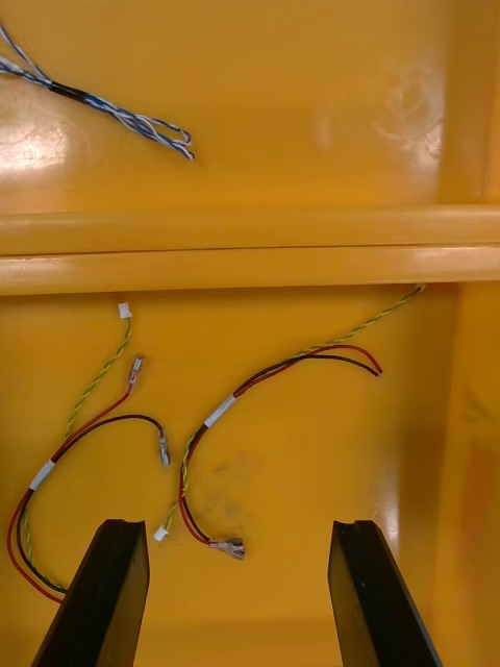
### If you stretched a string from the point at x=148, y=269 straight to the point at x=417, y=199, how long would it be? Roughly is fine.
approx 0.15 meters

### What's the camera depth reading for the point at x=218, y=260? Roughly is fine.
Its depth is about 0.16 meters.

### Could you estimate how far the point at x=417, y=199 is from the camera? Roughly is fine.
Looks like 0.22 meters.

